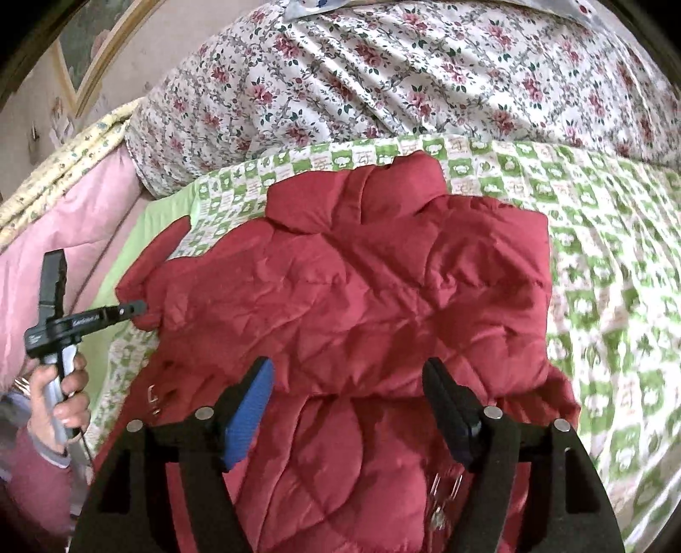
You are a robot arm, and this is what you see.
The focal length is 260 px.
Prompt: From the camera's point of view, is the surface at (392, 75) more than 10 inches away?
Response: Yes

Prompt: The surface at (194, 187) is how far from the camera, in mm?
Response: 559

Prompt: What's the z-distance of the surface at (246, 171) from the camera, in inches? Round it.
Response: 19

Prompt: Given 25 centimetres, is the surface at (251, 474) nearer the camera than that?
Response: Yes

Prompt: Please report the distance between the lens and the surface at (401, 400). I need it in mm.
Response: 169

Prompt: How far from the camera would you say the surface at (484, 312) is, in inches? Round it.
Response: 7

